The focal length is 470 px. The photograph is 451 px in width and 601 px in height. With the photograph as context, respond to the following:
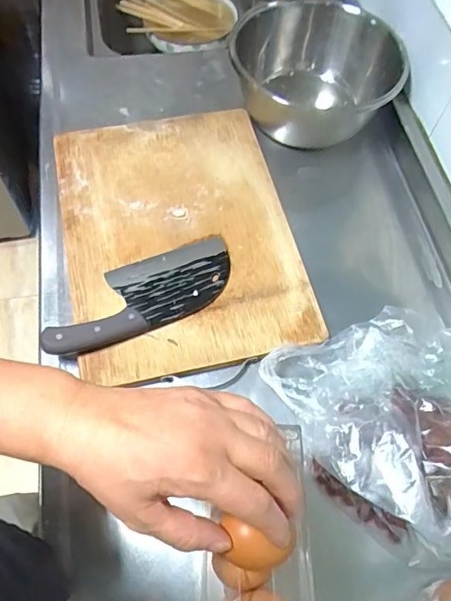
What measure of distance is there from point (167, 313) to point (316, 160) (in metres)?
0.38

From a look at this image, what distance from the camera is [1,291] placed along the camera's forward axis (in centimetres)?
150.5

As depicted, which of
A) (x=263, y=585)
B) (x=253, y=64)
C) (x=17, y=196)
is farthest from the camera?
(x=17, y=196)

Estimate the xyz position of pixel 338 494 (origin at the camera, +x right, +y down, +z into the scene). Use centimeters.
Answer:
(11.9, 20.5, 49.8)

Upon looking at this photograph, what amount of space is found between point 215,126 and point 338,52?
240 mm

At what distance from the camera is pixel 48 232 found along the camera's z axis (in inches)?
25.39

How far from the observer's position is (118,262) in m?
0.60

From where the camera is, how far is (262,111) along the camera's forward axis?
724mm

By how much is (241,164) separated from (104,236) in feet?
0.75

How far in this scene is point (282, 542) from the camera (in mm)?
275

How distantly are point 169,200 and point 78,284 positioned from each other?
17.4 cm

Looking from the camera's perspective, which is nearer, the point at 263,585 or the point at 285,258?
the point at 263,585

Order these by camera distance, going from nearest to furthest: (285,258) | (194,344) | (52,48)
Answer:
1. (194,344)
2. (285,258)
3. (52,48)

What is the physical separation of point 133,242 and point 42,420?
37.3 cm

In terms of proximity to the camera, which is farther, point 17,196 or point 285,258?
point 17,196

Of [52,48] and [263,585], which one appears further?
[52,48]

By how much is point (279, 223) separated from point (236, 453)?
42.7 centimetres

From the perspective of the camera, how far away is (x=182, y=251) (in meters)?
0.62

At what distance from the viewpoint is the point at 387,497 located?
407 millimetres

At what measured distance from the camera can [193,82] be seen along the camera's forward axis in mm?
796

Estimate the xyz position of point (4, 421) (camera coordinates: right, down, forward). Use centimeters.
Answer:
(-12.6, 6.9, 27.0)

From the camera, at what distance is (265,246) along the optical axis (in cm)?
62.7

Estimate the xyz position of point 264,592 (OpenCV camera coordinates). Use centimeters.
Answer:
(2.7, 20.2, 32.6)
